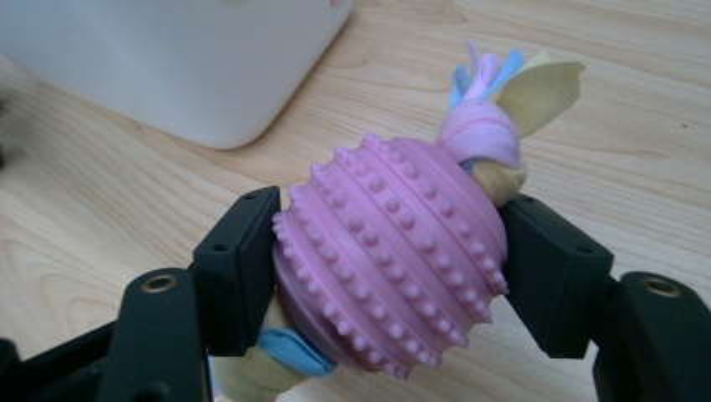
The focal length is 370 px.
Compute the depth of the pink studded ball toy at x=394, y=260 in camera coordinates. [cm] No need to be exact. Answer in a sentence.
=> Looking through the camera, the pink studded ball toy at x=394, y=260 is about 7cm away.
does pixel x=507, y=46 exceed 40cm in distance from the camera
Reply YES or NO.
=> NO
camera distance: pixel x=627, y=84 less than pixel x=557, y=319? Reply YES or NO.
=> NO
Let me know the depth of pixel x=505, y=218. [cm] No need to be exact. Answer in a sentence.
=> The depth of pixel x=505, y=218 is 9cm.
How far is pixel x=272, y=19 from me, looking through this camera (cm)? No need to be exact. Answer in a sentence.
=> The distance from the camera to pixel x=272, y=19 is 19cm.
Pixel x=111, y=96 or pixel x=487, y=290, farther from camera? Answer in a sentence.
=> Seen from the camera, of pixel x=111, y=96 and pixel x=487, y=290 the further one is pixel x=111, y=96.
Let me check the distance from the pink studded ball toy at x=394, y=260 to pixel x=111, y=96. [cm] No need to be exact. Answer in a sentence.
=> The actual distance between the pink studded ball toy at x=394, y=260 and pixel x=111, y=96 is close to 23cm.
